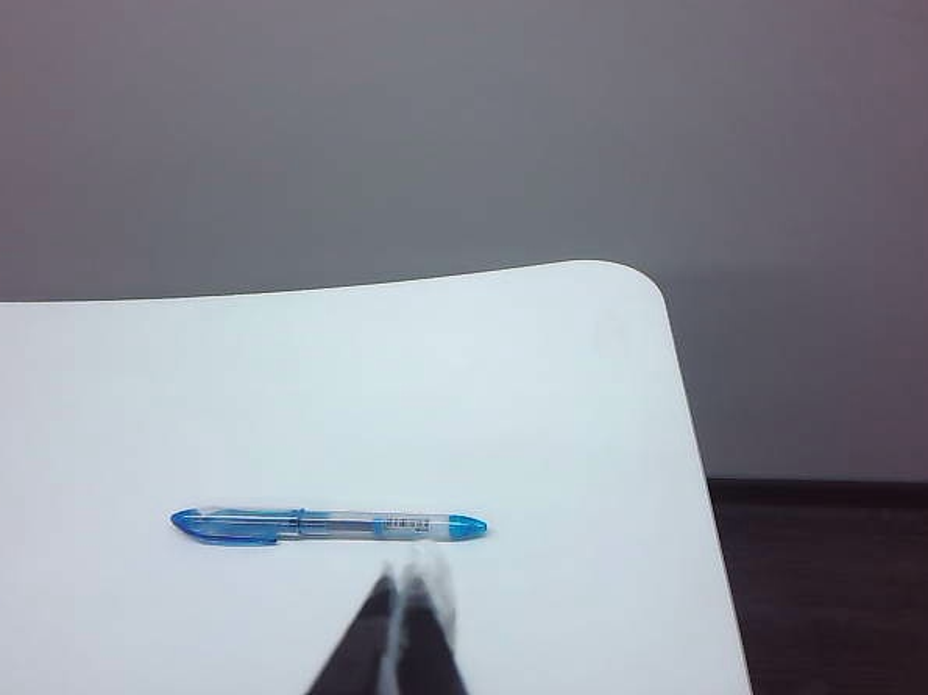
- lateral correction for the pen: left
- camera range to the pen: 33.7 centimetres
